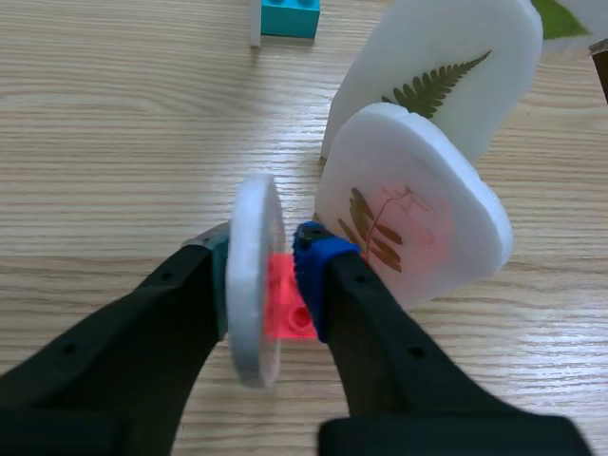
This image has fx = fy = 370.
**In this photo, does the spot at <210, 248> lie less than 25 centimeters from the point the shot was taken from? Return a boolean.**
True

**Compute the depth of the spot at <533, 94> in camera coordinates. Answer in centimeters.**
22.5 centimeters.

**Report the depth value at the white plaque seen at <254, 238>. Answer in centimeters.**
8.8 centimeters.

**I'm trying to figure out if the spot at <503, 281> or the spot at <455, 218> is closer to the camera. Which?**
The spot at <455, 218>.

**I want to know how far the white plaque seen at <254, 238> is from the spot at <455, 218>. Answer in centimeters.**
5.5 centimeters.

